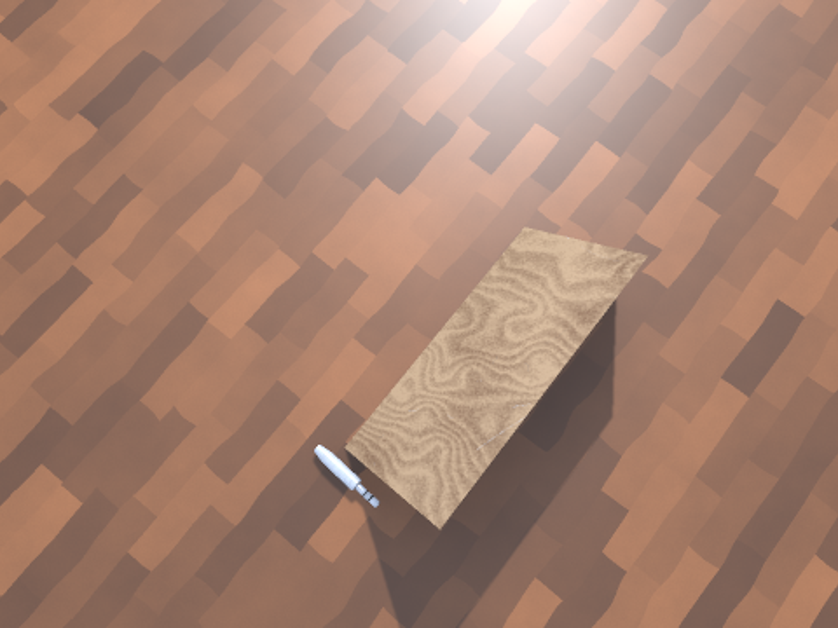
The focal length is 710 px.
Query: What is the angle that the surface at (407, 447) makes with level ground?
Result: 44°
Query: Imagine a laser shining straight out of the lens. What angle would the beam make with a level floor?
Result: 75°
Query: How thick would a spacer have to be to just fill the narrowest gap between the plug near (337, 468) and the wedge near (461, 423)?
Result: 0.6 cm
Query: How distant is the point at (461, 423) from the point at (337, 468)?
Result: 6.9 cm
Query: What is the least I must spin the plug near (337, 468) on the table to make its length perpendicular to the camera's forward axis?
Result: 42°
